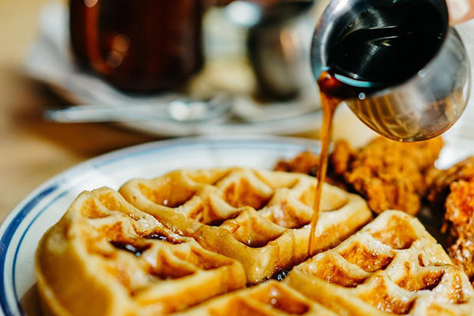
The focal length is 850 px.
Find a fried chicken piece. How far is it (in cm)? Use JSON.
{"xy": [387, 171], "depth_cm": 49.8}
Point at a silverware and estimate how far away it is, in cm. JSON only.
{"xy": [146, 111], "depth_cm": 61.9}
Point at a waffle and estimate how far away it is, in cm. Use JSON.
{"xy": [250, 213], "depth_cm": 44.4}
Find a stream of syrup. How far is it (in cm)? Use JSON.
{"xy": [325, 142], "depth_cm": 44.5}
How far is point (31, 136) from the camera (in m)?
0.605
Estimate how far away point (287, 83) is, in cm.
67.1
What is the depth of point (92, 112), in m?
0.600
